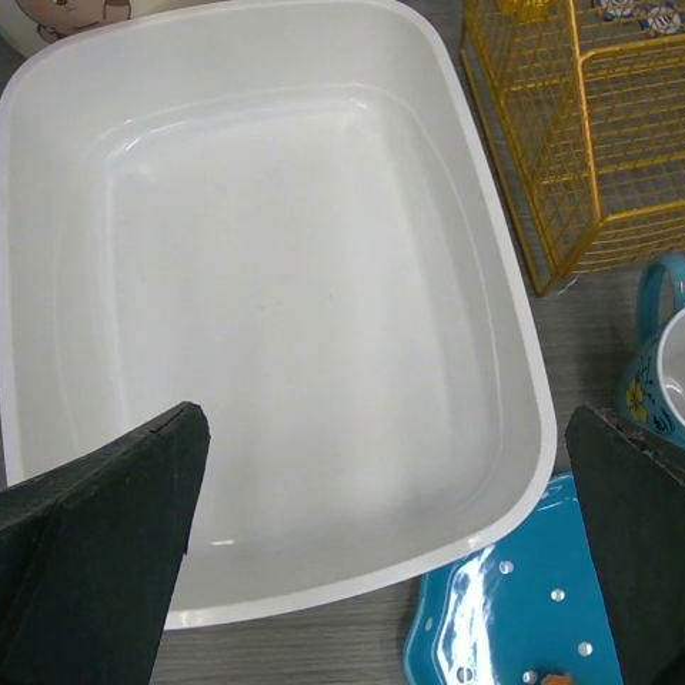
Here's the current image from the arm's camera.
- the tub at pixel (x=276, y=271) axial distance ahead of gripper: 22.7 cm
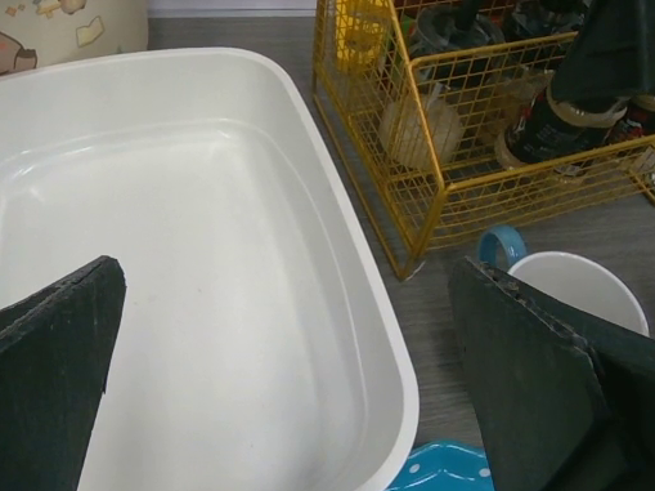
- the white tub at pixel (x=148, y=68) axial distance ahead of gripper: 28.7 cm
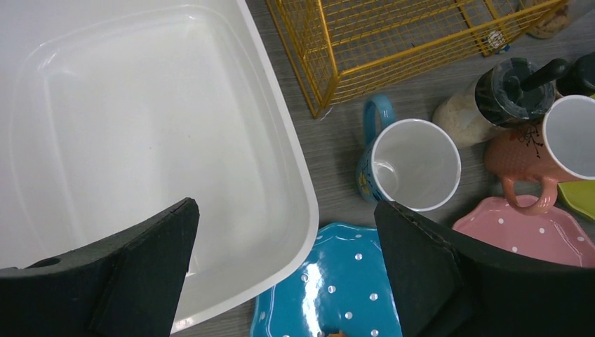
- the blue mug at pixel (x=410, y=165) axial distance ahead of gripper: 13.2 cm
